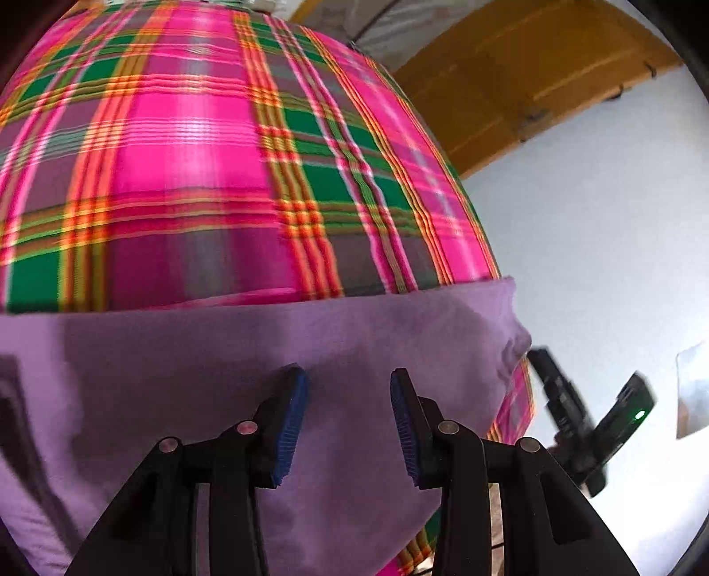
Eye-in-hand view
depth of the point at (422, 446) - 0.073 metres
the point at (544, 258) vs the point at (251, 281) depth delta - 0.833 metres
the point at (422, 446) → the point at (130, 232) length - 0.153 metres
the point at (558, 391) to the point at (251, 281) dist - 0.265 metres
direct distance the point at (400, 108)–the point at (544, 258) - 0.972 metres
